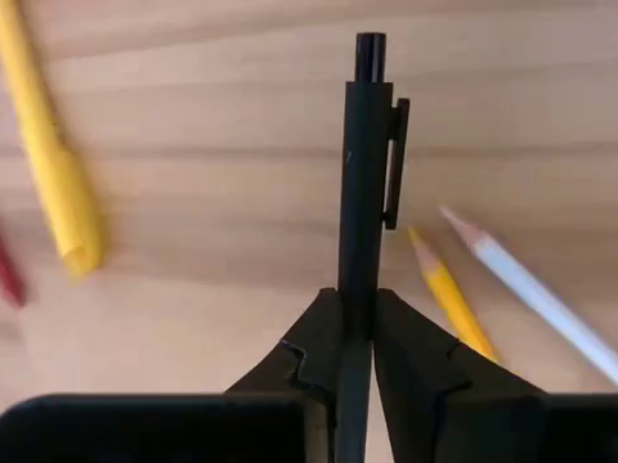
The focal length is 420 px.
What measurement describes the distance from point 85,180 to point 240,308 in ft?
0.261

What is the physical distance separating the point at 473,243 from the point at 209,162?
0.303 feet

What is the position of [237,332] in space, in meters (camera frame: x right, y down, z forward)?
(-0.028, 0.040, 0.167)

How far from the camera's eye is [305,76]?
0.129 meters

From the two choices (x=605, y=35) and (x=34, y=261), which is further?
(x=34, y=261)

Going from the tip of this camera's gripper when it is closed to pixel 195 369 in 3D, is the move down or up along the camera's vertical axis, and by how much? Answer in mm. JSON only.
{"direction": "down", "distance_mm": 40}

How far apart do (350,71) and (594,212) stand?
81 millimetres

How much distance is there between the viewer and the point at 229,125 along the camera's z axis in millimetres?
142

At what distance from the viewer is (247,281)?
15.8 cm

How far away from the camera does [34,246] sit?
18.8 centimetres

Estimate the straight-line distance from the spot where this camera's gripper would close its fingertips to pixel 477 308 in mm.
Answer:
48

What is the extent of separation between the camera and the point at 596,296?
4.81 inches

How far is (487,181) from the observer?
0.400ft

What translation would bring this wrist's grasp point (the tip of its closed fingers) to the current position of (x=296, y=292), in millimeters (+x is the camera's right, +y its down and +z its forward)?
(-18, 3, 45)

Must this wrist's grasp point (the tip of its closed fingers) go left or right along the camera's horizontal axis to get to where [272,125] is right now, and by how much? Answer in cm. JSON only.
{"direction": "left", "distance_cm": 2.6}

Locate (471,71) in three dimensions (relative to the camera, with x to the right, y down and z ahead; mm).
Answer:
(45, -45, 115)

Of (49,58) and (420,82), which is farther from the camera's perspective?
(49,58)

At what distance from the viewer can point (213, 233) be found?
6.17 inches

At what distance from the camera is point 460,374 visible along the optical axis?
0.205 feet

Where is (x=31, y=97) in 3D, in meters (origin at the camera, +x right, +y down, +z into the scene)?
(-0.102, -0.049, 0.155)

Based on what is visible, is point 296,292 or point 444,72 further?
point 296,292

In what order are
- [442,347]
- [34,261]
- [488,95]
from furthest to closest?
1. [34,261]
2. [488,95]
3. [442,347]

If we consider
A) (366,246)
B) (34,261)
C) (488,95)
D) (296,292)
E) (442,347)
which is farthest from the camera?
(34,261)

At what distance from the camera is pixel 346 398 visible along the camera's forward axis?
10.2 cm

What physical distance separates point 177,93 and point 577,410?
14.3 centimetres

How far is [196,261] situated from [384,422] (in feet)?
0.312

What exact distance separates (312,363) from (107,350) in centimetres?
16.1
